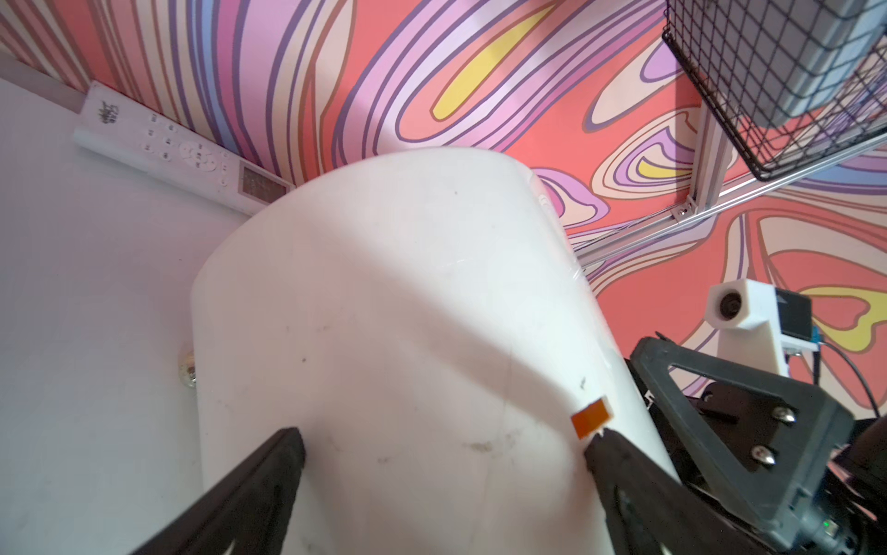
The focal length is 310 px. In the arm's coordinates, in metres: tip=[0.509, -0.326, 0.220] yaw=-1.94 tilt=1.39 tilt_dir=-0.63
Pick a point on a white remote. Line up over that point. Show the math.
White remote: pixel (121, 130)
Spot straight below the gripper: (157, 521)
Gap right in the picture ~ -0.145 m
Gap up in the picture ~ 0.190 m
Picture right, in the arm's axes = (cos(yaw), sin(yaw)) = (cos(-1.94), sin(-1.94)) = (-0.361, -0.933)
Picture up, in the arm's axes = (-sin(yaw), cos(yaw)) = (0.933, -0.361)
Move = gap right * picture right + gap up * picture up = -0.145 * (-0.361, -0.933) + 0.190 * (0.933, -0.361) = (0.230, 0.067) m
Target = tip + move = (0.509, -0.326) + (0.230, 0.067) = (0.739, -0.259) m
Distance to move = sqrt(0.230**2 + 0.067**2) = 0.240 m
Lined up before moving (within 0.02 m)? 0.240 >= 0.02, so no
